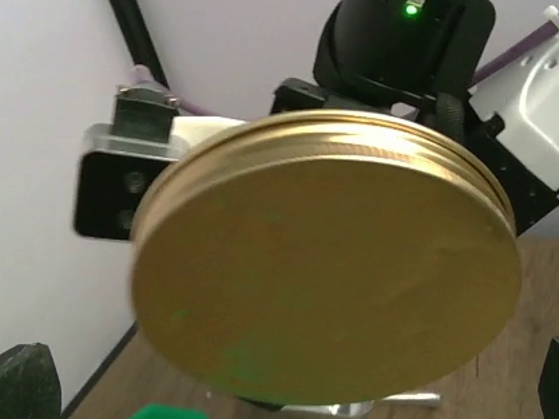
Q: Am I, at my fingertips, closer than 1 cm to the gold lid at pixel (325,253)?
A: No.
